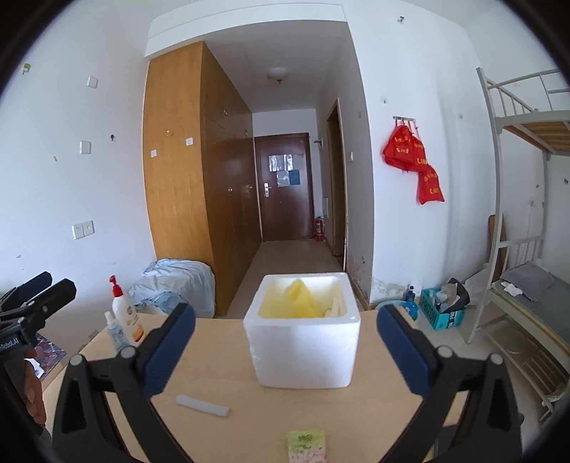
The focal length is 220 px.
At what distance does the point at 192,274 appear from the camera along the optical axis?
4.956 feet

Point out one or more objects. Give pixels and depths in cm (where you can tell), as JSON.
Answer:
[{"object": "small green patterned sponge", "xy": [307, 445]}, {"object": "bunk bed", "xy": [527, 271]}, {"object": "wooden table", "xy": [221, 360], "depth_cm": 41.8}, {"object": "white foam strip", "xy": [202, 405], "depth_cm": 29.0}, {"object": "white foam box", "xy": [303, 351], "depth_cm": 30.0}, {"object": "lotion pump bottle", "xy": [125, 313], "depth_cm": 40.9}]

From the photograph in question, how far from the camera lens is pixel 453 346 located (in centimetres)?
107.2

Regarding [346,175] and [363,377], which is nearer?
[363,377]

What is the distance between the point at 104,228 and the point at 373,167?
191.2 centimetres

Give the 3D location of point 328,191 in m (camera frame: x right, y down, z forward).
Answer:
(0.644, -0.767, 3.229)

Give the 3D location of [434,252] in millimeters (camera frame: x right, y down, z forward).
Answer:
(1244, 89, 1530)

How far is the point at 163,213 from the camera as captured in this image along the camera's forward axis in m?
1.619

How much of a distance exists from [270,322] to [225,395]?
192 millimetres

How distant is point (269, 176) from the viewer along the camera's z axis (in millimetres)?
3935

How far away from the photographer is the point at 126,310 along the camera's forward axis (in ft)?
1.357

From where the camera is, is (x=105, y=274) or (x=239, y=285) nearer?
(x=105, y=274)

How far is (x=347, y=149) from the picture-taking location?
1962 millimetres

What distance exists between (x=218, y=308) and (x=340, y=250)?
1894 mm

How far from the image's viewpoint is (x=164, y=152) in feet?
4.856

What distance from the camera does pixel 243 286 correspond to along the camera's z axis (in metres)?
2.442

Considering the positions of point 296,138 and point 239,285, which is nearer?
point 239,285

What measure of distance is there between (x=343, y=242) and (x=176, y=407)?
2.875 metres
